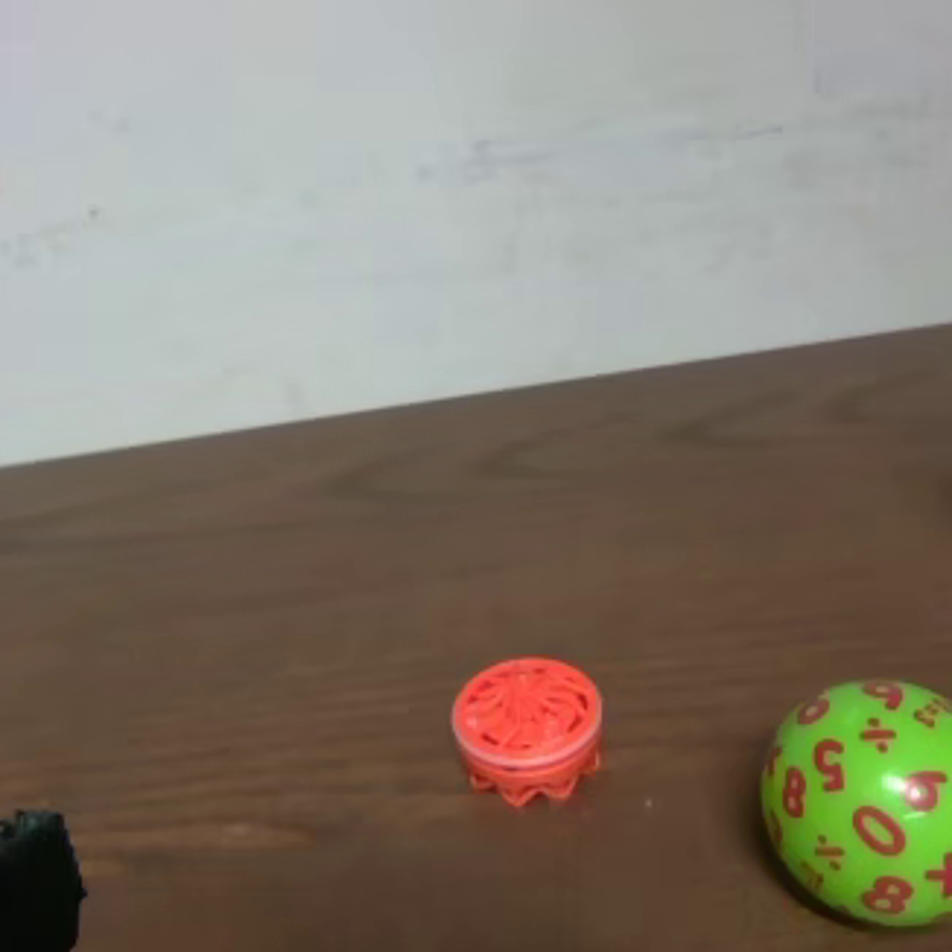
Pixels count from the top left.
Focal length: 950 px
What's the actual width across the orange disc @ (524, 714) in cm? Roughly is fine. 5 cm
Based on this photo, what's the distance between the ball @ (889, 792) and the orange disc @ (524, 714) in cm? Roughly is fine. 12 cm
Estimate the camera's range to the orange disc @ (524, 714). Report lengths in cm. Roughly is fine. 32 cm
